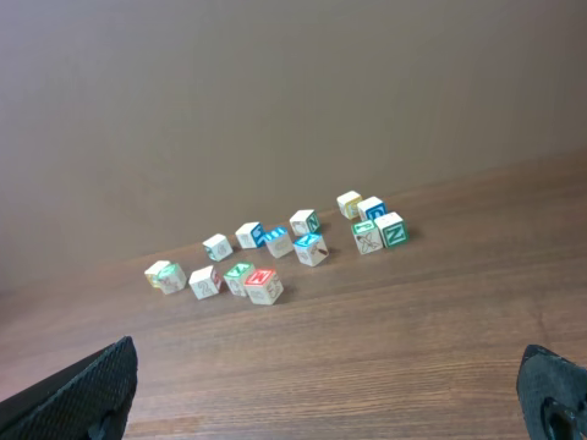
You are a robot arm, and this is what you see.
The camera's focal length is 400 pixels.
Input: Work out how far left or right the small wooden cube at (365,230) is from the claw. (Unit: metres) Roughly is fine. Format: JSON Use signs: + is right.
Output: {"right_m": 0.04}
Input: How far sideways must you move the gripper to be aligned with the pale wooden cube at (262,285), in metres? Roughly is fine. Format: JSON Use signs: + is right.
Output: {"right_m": -0.08}
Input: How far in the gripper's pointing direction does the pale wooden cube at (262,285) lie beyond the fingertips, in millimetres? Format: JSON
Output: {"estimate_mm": 310}
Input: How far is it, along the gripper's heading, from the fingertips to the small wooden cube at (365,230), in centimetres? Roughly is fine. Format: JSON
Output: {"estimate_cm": 36}
